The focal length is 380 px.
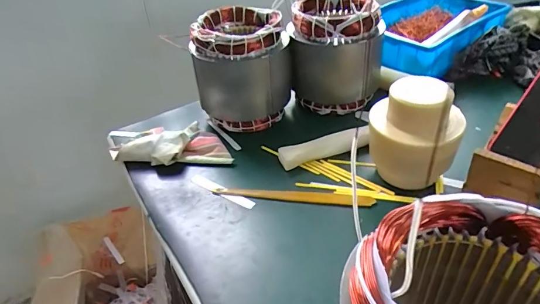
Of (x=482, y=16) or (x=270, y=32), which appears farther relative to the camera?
(x=482, y=16)

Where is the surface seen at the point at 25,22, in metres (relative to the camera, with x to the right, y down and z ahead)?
(-0.534, -0.282, 0.840)

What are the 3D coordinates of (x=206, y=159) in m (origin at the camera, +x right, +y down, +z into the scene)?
(-0.094, 0.012, 0.565)

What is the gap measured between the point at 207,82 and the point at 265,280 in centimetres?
32.9

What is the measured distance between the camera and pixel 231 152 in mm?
583

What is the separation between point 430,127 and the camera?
1.495 ft

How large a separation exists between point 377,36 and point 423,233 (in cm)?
40.9

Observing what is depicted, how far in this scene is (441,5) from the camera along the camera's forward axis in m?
0.835

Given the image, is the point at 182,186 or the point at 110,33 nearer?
the point at 182,186

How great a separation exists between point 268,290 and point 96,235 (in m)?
0.731

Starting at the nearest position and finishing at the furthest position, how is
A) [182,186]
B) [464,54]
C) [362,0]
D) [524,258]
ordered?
[524,258], [182,186], [362,0], [464,54]

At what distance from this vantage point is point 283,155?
1.797 ft

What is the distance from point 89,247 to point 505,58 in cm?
98.0

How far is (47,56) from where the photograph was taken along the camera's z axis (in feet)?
2.975

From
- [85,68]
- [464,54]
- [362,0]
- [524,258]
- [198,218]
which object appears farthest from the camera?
[85,68]

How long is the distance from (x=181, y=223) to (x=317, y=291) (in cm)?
18.7

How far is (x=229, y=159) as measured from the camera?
559 millimetres

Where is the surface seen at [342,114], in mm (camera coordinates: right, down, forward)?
(123, -63, 649)

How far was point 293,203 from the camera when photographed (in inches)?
19.51

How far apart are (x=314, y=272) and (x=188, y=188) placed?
21.0 cm

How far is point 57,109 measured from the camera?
3.442 feet

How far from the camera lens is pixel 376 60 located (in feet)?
2.091

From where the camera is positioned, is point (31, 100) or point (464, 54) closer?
point (464, 54)
